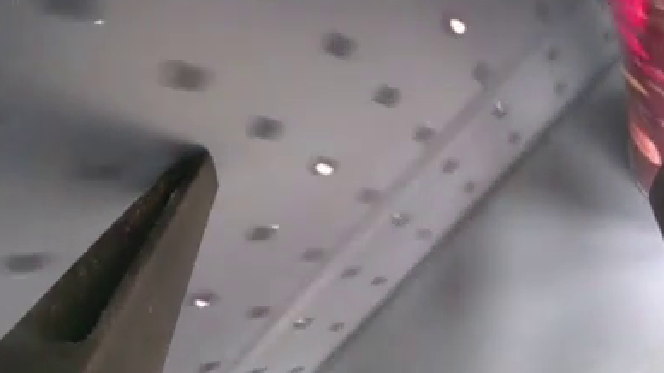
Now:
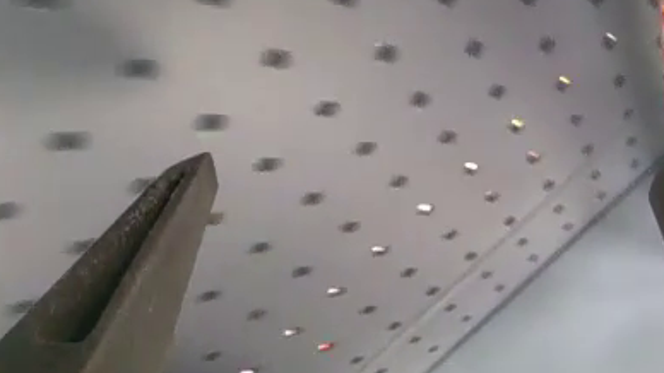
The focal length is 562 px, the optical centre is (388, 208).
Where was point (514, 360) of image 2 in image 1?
[451, 333]
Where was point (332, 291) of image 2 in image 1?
hidden
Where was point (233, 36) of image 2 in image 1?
out of view
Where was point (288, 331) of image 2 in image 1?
hidden
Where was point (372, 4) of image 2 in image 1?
out of view
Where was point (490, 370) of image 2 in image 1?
[419, 349]
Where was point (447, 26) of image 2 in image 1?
out of view
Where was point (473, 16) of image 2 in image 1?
out of view
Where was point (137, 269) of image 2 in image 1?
on the gripper
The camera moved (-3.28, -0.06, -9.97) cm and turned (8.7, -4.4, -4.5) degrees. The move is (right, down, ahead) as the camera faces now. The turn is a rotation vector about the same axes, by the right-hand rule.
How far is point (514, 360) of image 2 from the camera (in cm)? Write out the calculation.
Same point in image 1: (451, 333)
Lens distortion: small
Without the rotation = (451, 333) rotated by (-8.7, 4.4, 4.5) degrees = (485, 435)
Disparity in y = 435 - 360 = 75 px
Pixels from centre = 435 - 208 = 227 px
Depth = (focal length * move down - pixels from centre * move ahead) / disparity = (562 * (-0.06) - 227 * (-9.97)) / 75 = (-33.72 - (-2263.19)) / 75 = 2229.47 / 75 = 29.7 cm
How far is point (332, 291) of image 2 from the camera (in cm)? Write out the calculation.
Same point in image 1: hidden, so can't triangulate
Depth ≈ 23.1 cm
